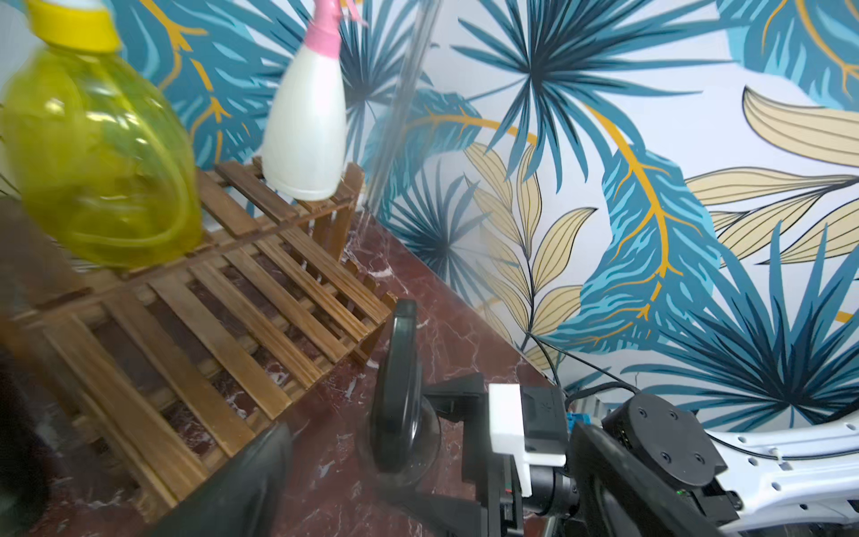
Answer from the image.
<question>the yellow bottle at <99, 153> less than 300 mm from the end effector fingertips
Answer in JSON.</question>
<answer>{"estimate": true}</answer>
